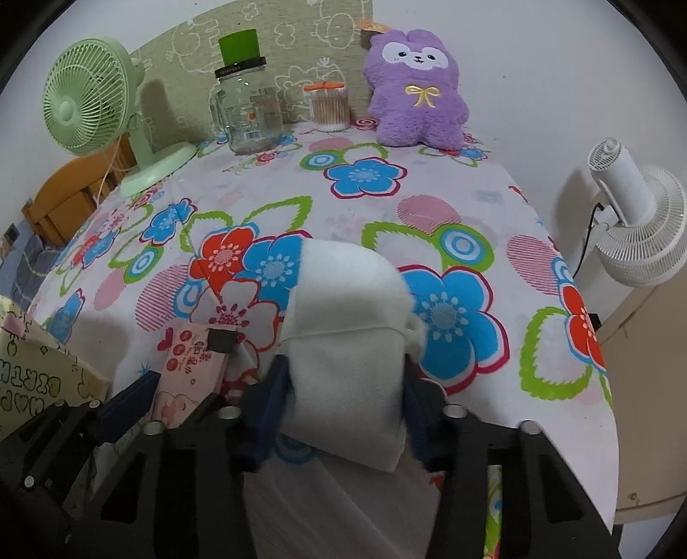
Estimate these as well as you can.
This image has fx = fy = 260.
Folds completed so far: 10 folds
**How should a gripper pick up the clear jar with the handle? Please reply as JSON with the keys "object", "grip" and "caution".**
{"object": "clear jar with a handle", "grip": "hold it by the handle or close gently around the body, keeping it upright", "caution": "it may be breakable, so avoid squeezing hard or knocking it over"}

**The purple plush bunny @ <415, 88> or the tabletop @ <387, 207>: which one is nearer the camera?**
tabletop

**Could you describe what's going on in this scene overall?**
A dark gripper reaches over a table covered with a colorful flower-patterned cloth, with a folded white cloth between its jaws. Toward the back are a green fan, a clear jar with a green top, a small container of thin sticks and a purple plush toy. A white fan stands off to the right, beside the table.

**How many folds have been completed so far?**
So far, 10 folds have been completed.

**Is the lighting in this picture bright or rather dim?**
Rather dim

